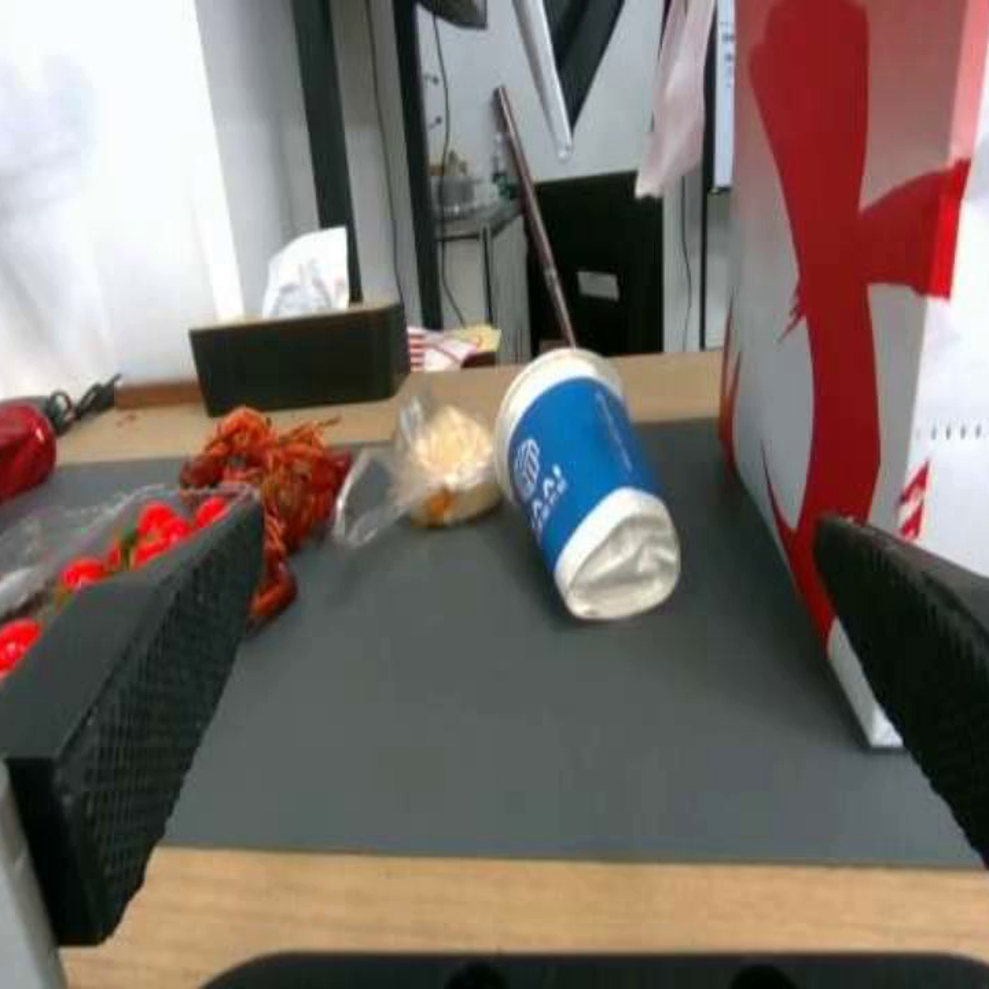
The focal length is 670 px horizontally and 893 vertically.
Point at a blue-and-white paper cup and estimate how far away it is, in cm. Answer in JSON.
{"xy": [570, 462], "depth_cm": 36.4}
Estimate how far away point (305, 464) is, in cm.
51.8
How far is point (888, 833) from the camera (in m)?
0.227
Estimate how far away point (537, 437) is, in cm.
38.7
